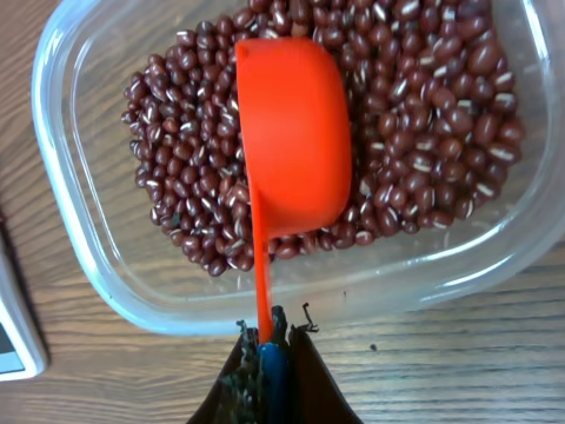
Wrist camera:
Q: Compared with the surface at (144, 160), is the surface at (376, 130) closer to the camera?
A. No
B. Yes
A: B
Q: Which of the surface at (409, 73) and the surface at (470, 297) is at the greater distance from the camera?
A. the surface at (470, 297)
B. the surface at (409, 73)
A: A
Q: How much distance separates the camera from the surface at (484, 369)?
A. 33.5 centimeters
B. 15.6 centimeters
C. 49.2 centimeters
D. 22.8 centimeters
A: B
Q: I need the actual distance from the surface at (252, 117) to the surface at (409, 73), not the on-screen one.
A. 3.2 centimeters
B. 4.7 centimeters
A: B
